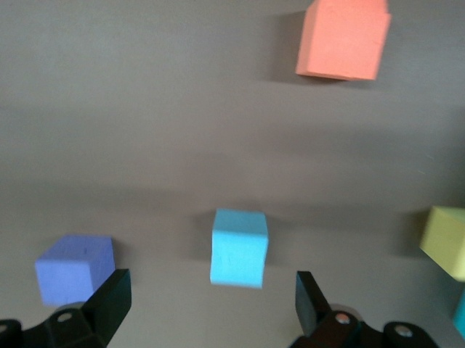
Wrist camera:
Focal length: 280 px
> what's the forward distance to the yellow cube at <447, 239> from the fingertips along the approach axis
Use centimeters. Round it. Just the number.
15
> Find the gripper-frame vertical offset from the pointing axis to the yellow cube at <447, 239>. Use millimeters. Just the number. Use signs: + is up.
-31
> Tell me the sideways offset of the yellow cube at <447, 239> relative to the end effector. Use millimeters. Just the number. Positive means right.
+253
